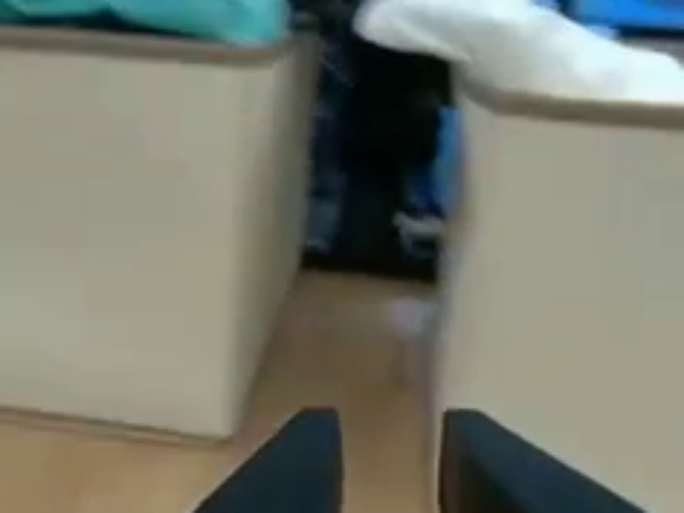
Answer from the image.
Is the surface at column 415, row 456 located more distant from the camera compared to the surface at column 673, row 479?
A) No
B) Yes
B
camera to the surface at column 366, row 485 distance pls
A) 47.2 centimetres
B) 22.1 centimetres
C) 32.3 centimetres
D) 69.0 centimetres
A
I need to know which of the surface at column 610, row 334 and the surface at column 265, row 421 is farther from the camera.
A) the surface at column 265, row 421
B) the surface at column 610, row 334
A
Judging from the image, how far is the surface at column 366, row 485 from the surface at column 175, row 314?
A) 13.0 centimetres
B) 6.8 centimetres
A
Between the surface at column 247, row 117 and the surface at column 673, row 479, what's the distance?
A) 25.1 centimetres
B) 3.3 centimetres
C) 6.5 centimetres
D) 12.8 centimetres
A
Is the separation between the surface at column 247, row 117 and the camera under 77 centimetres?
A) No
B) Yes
B
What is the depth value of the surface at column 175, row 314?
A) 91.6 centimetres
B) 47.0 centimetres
B
